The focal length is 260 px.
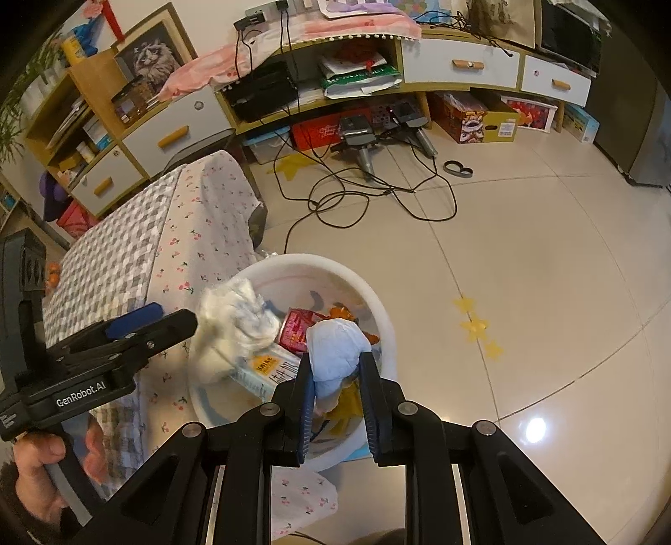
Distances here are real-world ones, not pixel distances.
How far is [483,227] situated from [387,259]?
10.50 inches

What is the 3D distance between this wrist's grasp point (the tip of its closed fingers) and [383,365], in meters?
0.052

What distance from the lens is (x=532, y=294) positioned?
1.499 feet

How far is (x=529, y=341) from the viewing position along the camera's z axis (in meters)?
0.419

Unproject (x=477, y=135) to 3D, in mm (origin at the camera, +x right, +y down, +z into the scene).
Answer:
(489, -554, 674)

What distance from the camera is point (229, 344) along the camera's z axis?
0.189 metres

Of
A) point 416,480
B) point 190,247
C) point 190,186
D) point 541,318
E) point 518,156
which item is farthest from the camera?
point 518,156

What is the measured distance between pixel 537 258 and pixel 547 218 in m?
0.171

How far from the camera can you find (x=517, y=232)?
0.528 meters

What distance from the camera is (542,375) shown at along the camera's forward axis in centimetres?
38.2

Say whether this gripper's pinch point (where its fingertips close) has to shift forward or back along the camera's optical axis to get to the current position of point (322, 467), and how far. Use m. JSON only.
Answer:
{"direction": "forward", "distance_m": 0.021}

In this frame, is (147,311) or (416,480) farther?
(147,311)

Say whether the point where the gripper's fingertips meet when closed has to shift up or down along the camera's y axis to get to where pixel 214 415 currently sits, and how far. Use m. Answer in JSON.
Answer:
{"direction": "down", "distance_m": 0.069}

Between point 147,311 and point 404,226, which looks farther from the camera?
point 404,226

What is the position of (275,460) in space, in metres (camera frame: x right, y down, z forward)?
(-0.018, 0.048, 0.063)

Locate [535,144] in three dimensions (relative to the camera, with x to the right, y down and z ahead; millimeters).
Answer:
(792, -602, 668)

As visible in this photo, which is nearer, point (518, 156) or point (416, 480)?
point (416, 480)

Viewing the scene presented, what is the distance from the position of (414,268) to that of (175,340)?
495 mm

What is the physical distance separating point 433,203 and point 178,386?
0.662m

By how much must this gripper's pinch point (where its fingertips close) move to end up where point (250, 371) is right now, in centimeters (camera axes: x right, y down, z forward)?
(-7.0, 2.4, 6.2)

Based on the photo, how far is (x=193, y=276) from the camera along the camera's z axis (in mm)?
256

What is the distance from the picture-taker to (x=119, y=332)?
15.6 cm

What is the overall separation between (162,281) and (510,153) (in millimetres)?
1033

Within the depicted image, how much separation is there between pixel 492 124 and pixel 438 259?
24.06 inches

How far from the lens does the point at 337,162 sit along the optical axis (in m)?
0.757

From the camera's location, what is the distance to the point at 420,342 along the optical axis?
47.3 centimetres

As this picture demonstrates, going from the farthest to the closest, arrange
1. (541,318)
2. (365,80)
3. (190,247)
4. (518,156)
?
(518,156) > (365,80) > (541,318) > (190,247)
